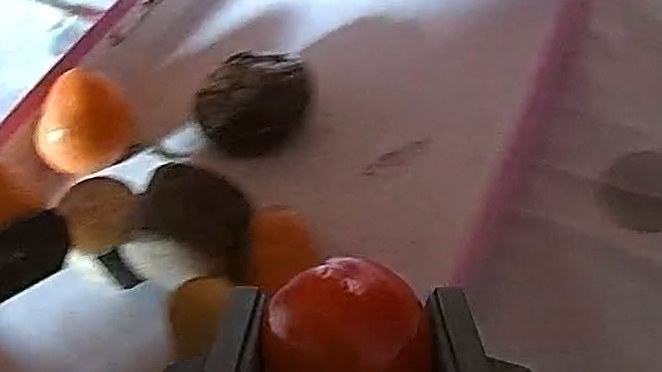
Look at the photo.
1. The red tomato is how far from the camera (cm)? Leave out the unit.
10.3
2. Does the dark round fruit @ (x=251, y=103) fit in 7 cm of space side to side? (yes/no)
yes
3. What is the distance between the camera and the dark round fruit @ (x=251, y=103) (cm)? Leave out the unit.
22.7
